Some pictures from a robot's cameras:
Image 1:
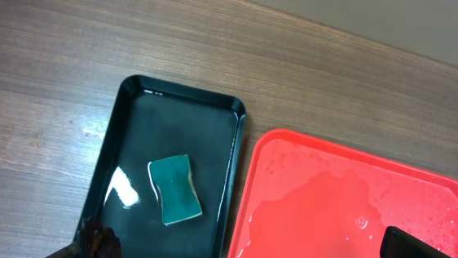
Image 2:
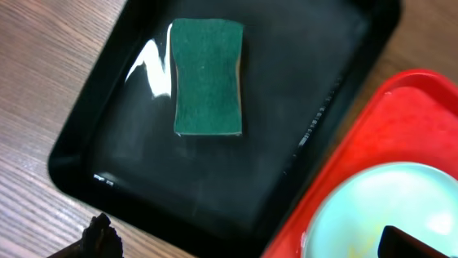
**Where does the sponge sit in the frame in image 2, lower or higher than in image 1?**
higher

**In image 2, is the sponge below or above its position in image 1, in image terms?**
above

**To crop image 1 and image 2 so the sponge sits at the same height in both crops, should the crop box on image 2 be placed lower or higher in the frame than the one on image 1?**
higher

